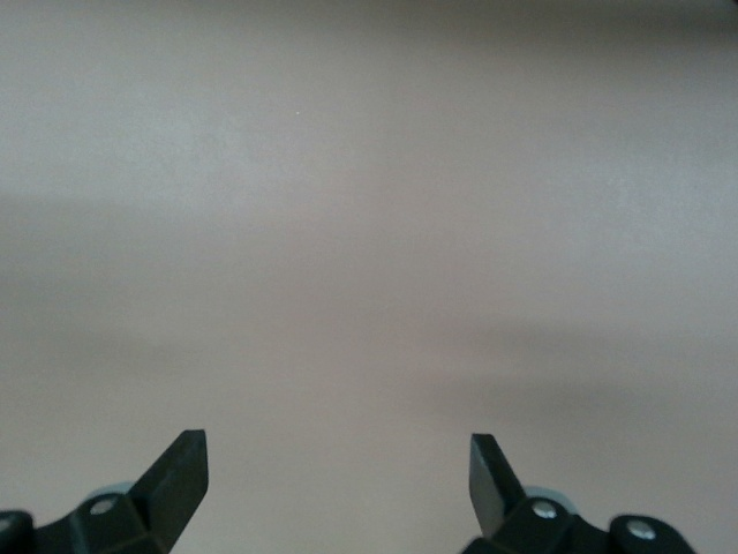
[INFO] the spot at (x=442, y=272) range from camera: 22.3 inches.
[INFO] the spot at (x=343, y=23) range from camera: 20.7 inches.
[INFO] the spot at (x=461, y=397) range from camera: 23.0 inches.
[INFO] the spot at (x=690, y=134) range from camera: 21.1 inches.
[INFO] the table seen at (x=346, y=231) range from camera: 22.1 inches.
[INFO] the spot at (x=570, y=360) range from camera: 22.7 inches.
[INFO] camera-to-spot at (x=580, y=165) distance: 21.4 inches.
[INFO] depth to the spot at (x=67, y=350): 23.0 inches.
